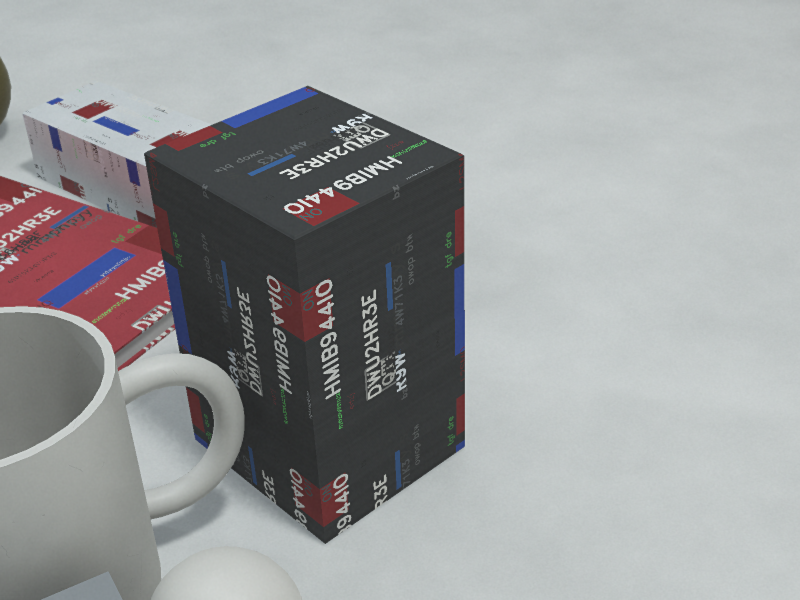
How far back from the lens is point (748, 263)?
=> 20.7 in
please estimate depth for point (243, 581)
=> 12.7 in
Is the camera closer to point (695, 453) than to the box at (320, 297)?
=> nope
